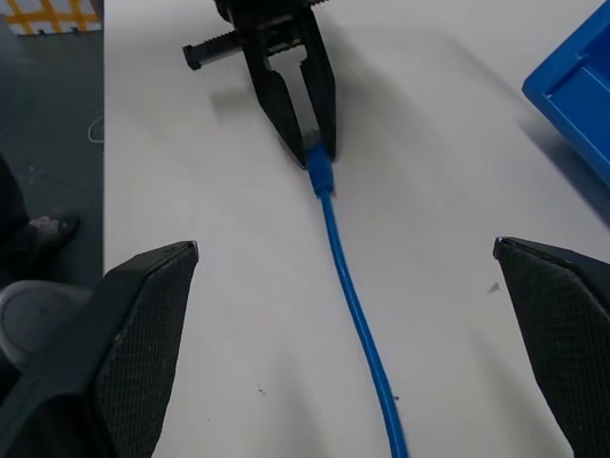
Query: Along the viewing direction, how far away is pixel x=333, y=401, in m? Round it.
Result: Pixel x=333, y=401 sits about 0.17 m away.
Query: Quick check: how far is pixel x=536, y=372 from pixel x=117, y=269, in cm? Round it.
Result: Straight line: 8 cm.
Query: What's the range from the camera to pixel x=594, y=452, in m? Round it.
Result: It's about 0.07 m away.
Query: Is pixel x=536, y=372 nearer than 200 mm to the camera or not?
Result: Yes.
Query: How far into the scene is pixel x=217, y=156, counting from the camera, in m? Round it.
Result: The camera is 0.25 m from pixel x=217, y=156.
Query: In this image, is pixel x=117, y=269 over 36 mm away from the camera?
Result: Yes.
